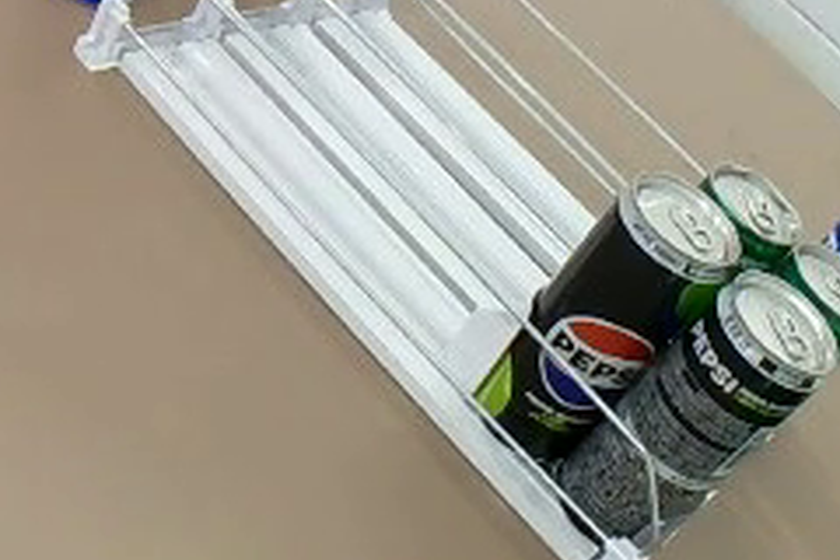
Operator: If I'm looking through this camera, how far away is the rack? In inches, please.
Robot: 26.4
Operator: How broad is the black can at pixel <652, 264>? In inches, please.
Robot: 2.0
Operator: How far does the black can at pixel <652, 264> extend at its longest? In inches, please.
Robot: 5.3
